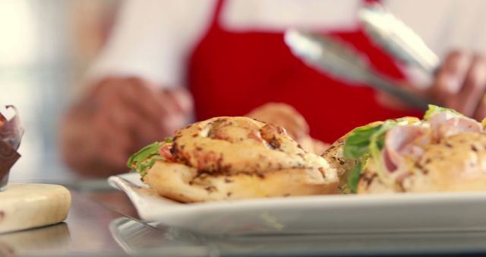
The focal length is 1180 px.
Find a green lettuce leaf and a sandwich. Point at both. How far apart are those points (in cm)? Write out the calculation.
Green lettuce leaf: pixel (367, 147), depth ~ 73.5 cm
Sandwich: pixel (231, 163), depth ~ 73.3 cm
Offset across the image ~ 8.5 cm
Depth offset = 73.5 - 73.3 = 0.2 cm
Straight-line distance = sqrt(offset across the image**2 + depth offset**2) = sqrt(8.5**2 + 0.2**2) = 8.5 cm
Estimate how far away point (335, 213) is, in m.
0.668
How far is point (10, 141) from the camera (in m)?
0.833
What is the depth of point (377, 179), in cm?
71.9
